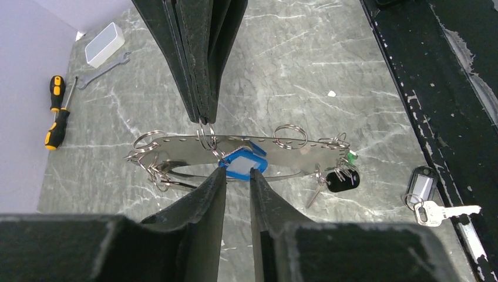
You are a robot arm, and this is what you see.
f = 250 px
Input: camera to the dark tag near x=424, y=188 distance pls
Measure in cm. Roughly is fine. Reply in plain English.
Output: Estimated at 26 cm.
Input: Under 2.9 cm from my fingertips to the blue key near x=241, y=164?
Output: yes
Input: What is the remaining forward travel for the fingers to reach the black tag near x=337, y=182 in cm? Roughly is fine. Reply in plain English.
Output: About 7 cm along the axis.
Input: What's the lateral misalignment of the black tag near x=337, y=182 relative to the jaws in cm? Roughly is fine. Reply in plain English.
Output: Close to 11 cm to the right.
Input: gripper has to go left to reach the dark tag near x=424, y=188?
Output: no
